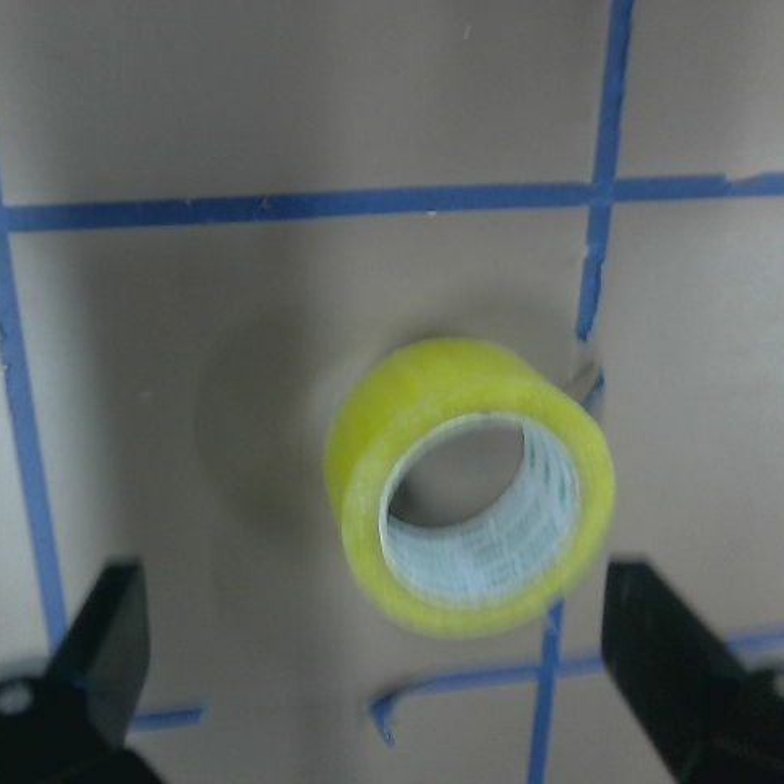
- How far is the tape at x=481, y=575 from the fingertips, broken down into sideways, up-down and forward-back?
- right 5.4 centimeters, down 7.4 centimeters, forward 15.7 centimeters
